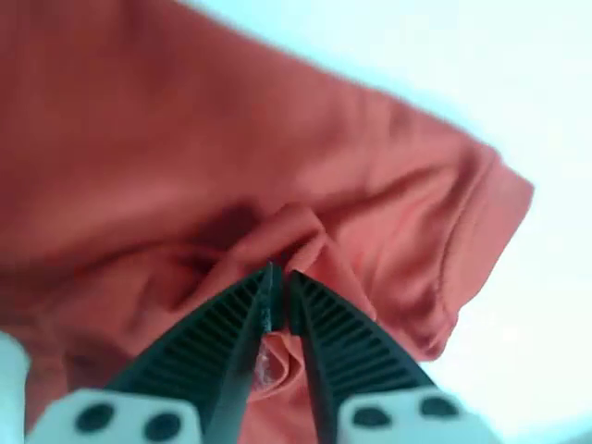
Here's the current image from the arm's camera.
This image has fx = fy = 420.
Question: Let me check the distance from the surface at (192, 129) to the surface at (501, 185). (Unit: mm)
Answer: 124

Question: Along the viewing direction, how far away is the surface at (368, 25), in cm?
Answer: 15.7

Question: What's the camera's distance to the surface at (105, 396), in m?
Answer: 0.076

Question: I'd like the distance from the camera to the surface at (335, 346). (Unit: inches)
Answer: 3.8

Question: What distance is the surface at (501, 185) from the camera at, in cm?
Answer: 16.9

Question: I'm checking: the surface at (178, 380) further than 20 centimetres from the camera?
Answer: no

